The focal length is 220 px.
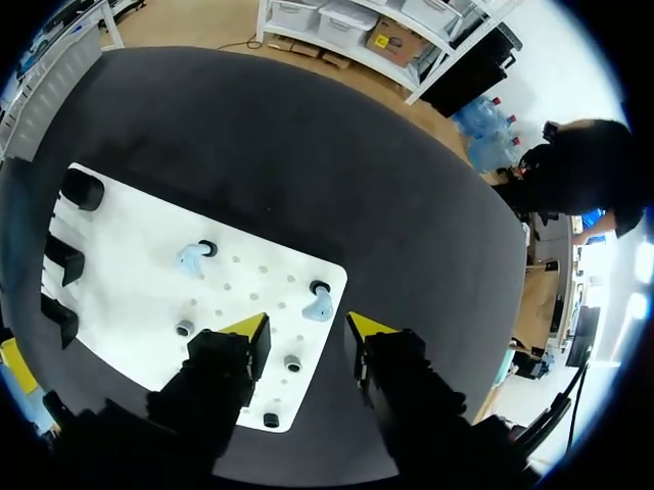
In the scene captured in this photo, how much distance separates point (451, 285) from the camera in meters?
0.18

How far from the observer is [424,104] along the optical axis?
3.982 feet

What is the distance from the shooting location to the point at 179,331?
113 millimetres

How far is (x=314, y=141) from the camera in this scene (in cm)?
16.7

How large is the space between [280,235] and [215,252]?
48 mm

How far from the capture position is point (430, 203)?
187 millimetres

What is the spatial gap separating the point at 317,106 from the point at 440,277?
19.8cm

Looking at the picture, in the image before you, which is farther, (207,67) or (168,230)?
(207,67)

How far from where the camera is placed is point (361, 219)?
0.17 meters

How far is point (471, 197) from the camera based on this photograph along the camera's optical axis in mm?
207

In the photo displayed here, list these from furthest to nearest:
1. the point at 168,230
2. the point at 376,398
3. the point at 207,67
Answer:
the point at 207,67, the point at 168,230, the point at 376,398

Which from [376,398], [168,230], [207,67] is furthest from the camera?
[207,67]

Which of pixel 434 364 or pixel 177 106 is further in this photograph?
pixel 434 364

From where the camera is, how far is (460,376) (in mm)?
180

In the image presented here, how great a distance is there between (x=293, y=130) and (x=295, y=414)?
9.50 inches

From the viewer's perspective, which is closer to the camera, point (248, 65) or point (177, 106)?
point (177, 106)

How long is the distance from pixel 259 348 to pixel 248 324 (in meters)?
0.01

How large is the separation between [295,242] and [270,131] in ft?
0.31

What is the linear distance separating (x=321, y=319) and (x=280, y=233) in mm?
69

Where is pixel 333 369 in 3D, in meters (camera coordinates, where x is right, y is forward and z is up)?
(0.015, 0.148, -0.103)

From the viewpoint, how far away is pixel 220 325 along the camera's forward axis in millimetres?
129

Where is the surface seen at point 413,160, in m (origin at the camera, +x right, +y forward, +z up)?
(0.098, 0.189, 0.077)

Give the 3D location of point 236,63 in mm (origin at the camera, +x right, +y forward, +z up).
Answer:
(-82, 162, 184)
